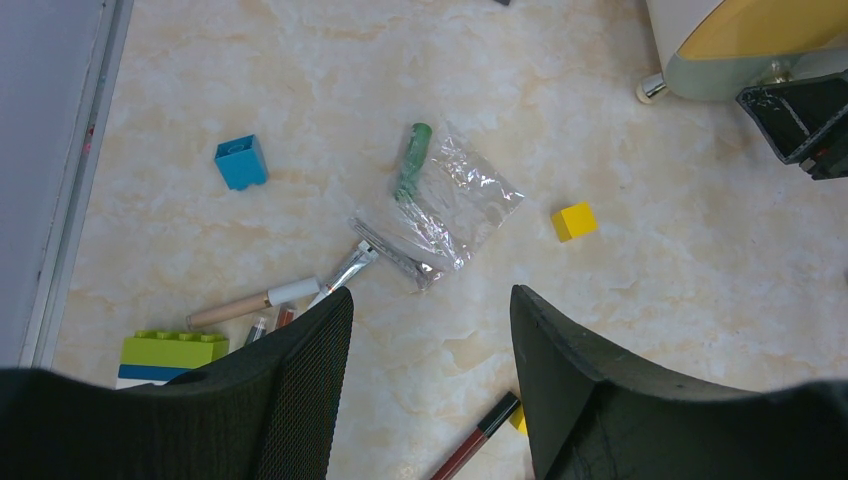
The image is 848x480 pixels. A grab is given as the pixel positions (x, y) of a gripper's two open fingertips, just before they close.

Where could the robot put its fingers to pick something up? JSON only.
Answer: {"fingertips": [[213, 174], [276, 155]]}

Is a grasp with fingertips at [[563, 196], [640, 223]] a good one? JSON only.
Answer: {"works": false, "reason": "slips"}

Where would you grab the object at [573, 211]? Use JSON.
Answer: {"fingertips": [[541, 230], [598, 217]]}

